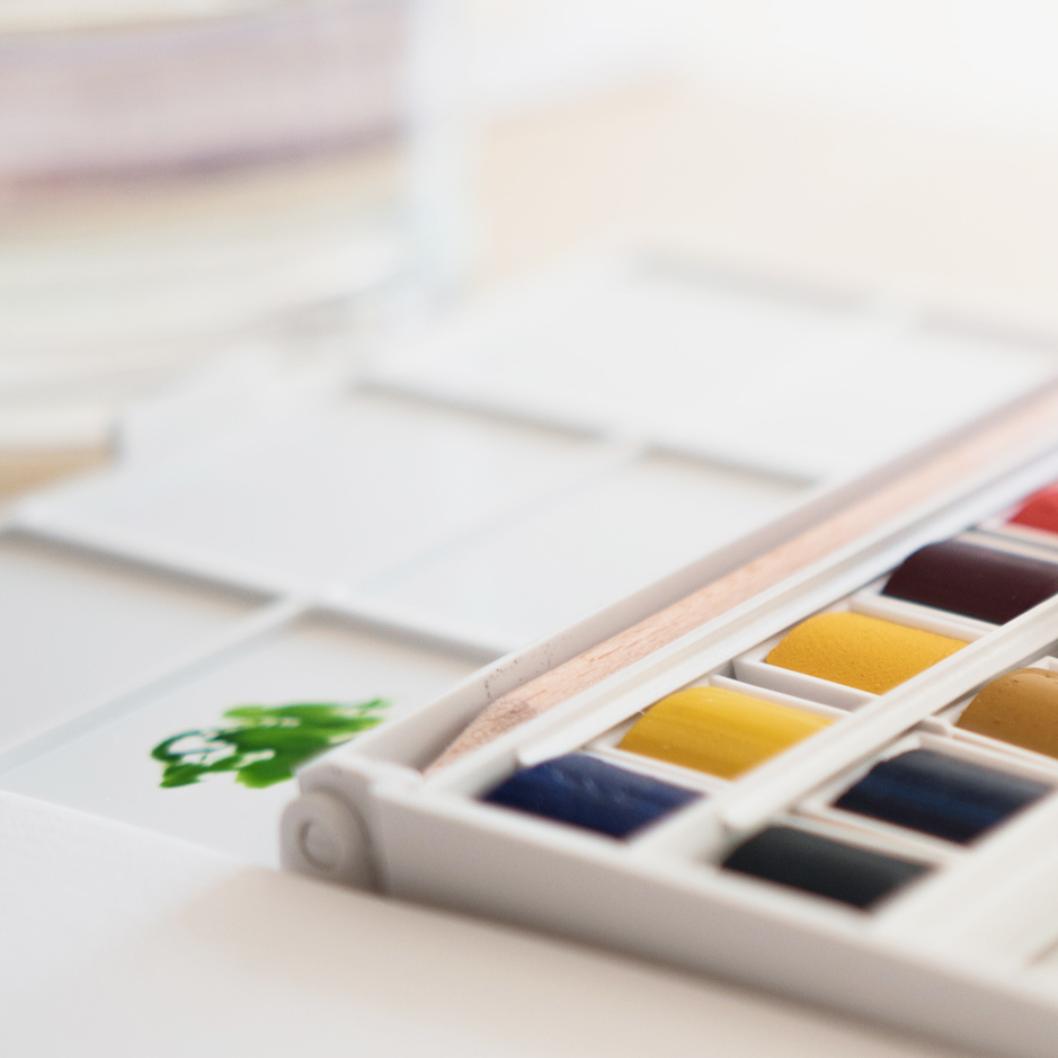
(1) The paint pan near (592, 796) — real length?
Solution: 0.017 meters.
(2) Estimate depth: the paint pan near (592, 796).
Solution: 0.260 meters.
